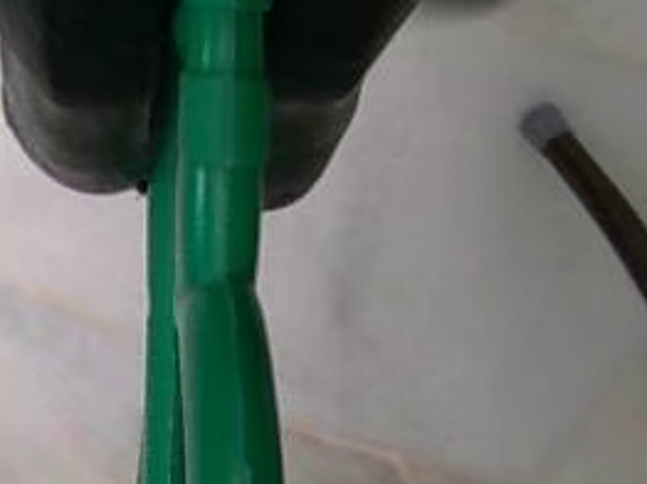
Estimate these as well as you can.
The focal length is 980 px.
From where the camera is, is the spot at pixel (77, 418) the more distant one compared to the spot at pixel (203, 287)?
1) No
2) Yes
2) Yes
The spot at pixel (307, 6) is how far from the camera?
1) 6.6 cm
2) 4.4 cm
1) 6.6 cm
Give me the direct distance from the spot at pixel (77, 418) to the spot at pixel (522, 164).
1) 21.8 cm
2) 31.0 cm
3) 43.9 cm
2) 31.0 cm
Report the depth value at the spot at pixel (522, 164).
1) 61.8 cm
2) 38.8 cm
1) 61.8 cm
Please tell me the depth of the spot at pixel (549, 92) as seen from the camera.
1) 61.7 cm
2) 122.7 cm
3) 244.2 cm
1) 61.7 cm
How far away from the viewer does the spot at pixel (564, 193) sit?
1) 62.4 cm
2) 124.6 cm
1) 62.4 cm
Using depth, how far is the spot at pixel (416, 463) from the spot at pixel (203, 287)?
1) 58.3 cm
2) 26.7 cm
1) 58.3 cm
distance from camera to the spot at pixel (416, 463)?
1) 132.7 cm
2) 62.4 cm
2) 62.4 cm
